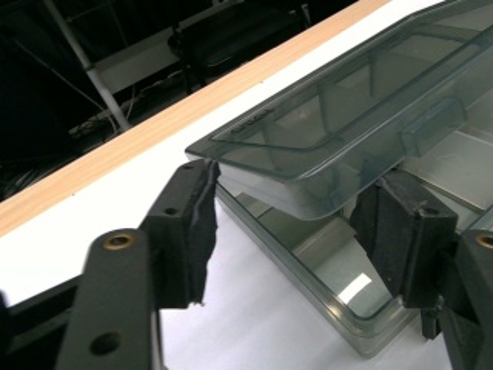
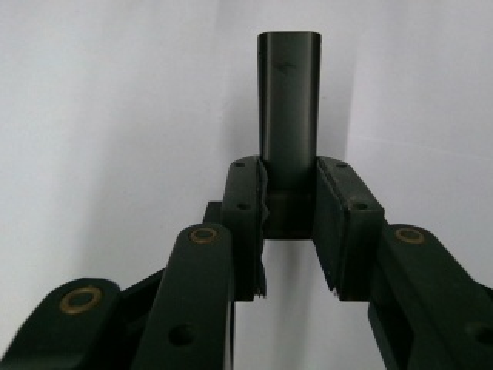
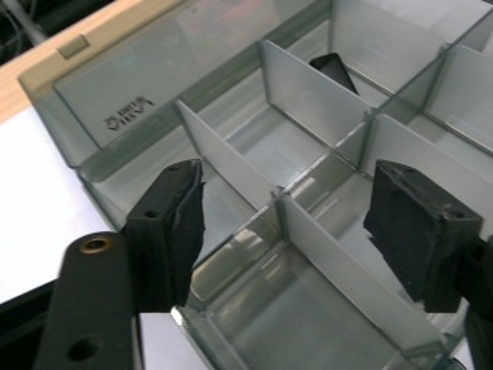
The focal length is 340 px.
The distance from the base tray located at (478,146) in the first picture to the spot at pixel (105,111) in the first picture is 187.8 centimeters.
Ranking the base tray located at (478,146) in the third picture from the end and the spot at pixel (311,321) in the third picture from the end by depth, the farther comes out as the base tray located at (478,146) in the third picture from the end.
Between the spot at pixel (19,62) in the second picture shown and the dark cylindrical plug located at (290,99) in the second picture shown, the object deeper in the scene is the spot at pixel (19,62) in the second picture shown.
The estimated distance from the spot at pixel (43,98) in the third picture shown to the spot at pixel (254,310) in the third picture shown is 19.0 centimeters.
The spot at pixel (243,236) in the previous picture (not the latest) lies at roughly 7.4 centimeters from the camera.
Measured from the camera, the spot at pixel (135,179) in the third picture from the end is 27.3 centimeters away.
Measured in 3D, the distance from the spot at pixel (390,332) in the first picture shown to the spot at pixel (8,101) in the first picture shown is 158.5 centimeters.
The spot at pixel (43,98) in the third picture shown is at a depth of 21.9 centimeters.
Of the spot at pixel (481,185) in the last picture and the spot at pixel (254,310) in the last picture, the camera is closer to the spot at pixel (481,185) in the last picture.
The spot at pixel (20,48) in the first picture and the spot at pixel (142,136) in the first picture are 138.4 centimeters apart.
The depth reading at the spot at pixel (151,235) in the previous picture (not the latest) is 13.1 centimeters.
